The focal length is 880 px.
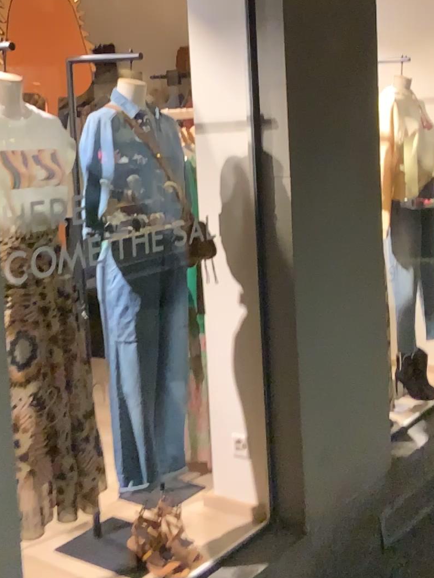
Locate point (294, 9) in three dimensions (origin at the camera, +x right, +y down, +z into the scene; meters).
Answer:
(0.27, -0.98, 3.02)

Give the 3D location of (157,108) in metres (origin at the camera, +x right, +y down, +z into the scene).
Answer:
(-0.20, -0.62, 2.99)

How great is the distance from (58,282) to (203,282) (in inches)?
32.6

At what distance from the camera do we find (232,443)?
11.3 ft

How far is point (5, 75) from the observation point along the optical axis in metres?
2.36

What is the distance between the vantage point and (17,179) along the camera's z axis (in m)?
2.37

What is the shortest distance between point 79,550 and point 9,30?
1.73m

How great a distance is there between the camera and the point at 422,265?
188 inches

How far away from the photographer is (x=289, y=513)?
331cm

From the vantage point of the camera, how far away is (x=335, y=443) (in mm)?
3348

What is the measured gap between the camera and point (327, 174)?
3.14 m

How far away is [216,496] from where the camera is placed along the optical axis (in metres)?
3.55

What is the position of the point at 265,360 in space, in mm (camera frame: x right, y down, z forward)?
(177, 259, 3255)

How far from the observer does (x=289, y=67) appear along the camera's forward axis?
305 centimetres
